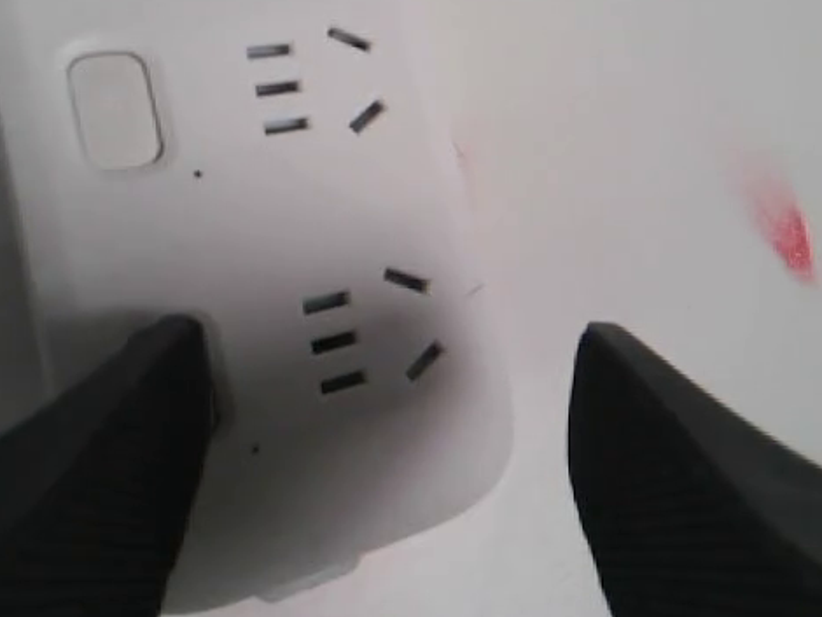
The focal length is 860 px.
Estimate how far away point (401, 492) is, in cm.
12.4
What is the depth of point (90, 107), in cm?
11.5
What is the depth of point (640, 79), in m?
0.18
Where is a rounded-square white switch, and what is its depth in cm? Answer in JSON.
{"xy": [118, 119], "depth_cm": 11.6}
